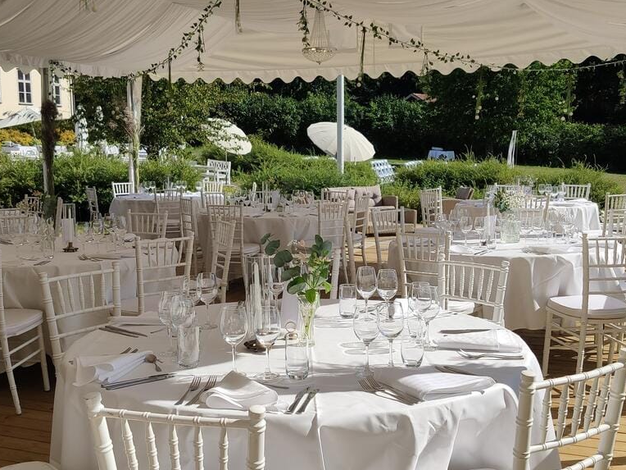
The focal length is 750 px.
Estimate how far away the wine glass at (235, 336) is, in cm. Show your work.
Opposite edges: (233, 302), (233, 369)
True span ≈ 23.8 cm
Span in the image = 369 - 302 = 67 px
Distance from the camera = focal length × true span / span in the image = 750 × 23.8 / 67 = 266.4 cm
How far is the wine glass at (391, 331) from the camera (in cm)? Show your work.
Opposite edges: (385, 302), (394, 365)
True span ≈ 23.0 cm
Span in the image = √((394 - 385)² + (365 - 302)²) = 64 px
Distance from the camera = focal length × true span / span in the image = 750 × 23.0 / 64 = 269.5 cm
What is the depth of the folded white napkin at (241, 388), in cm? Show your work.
Opposite edges: (205, 392), (278, 396)
True span ≈ 22.9 cm
Span in the image = √((278 - 205)² + (396 - 392)²) = 73 px
Distance from the camera = focal length × true span / span in the image = 750 × 22.9 / 73 = 235.3 cm
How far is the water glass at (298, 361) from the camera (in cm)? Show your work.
Opposite edges: (297, 342), (297, 380)
True span ≈ 13.4 cm
Span in the image = 380 - 342 = 38 px
Distance from the camera = focal length × true span / span in the image = 750 × 13.4 / 38 = 264.5 cm
